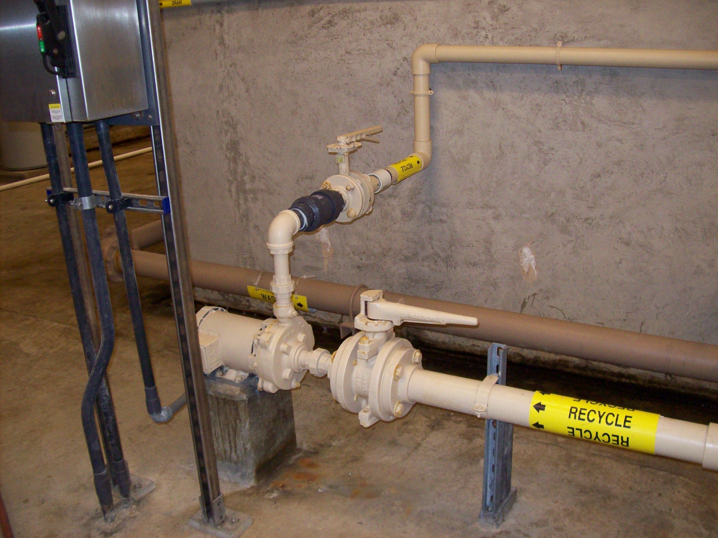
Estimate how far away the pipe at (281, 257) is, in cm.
207.9
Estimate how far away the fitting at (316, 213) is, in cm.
217.9
